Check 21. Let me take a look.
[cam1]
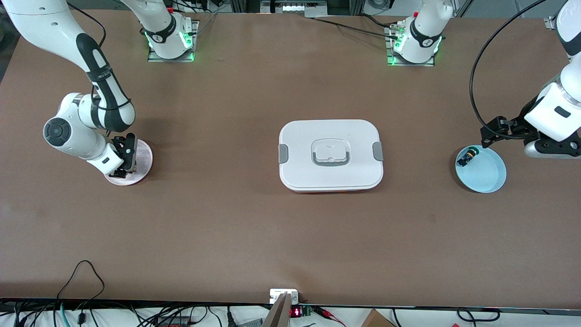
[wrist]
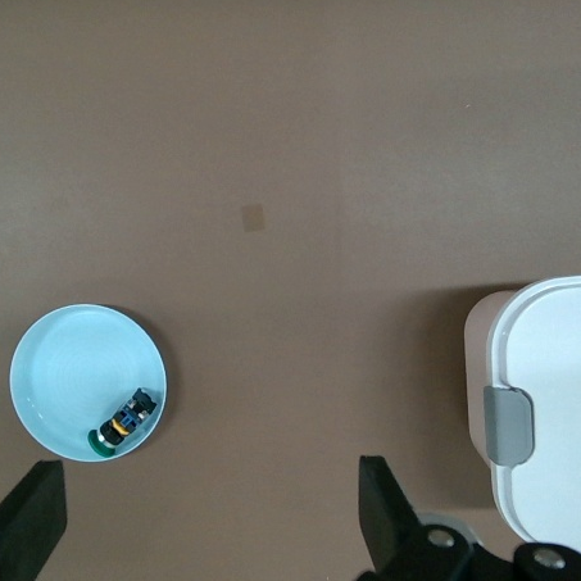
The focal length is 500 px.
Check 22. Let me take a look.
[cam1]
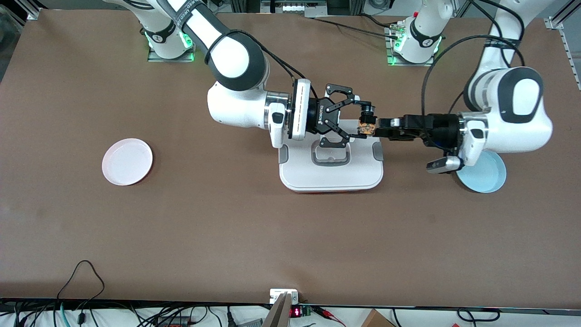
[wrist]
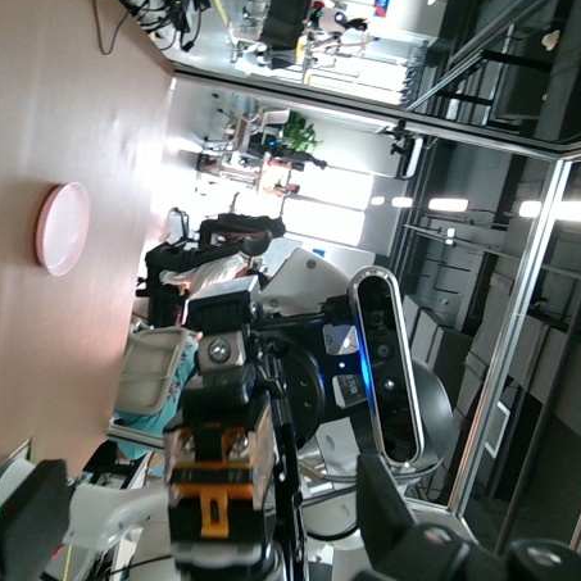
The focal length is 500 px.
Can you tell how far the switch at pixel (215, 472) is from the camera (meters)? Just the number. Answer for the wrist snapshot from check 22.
0.134

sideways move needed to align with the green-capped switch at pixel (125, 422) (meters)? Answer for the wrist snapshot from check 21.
left by 0.125

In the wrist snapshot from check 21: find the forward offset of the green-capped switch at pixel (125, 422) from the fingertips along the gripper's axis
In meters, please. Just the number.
0.376

